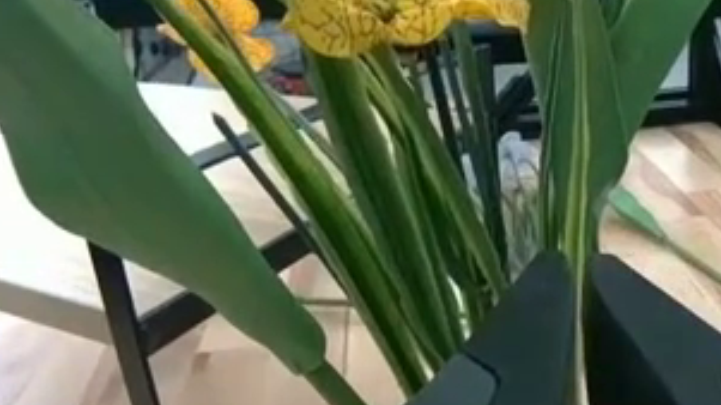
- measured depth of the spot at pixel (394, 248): 139 mm
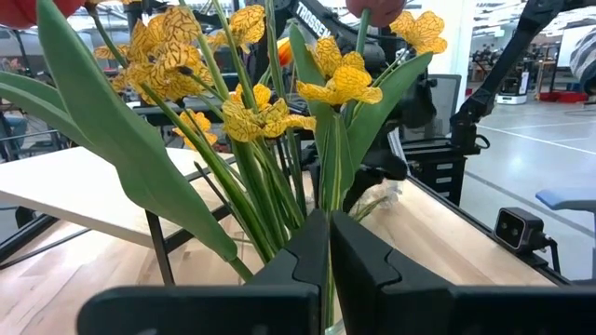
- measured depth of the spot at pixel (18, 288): 395 mm
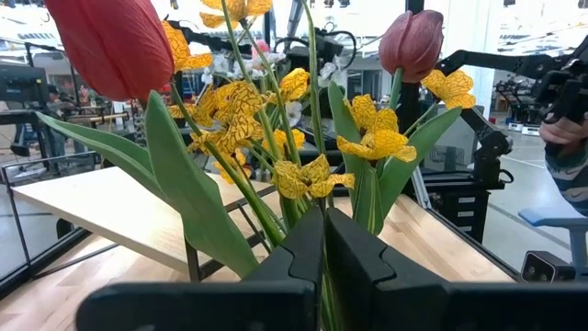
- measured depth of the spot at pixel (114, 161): 111 mm
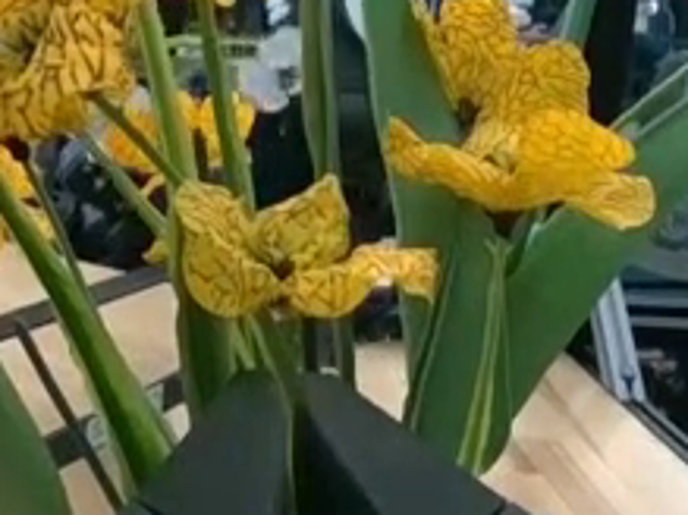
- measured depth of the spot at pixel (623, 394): 769 mm
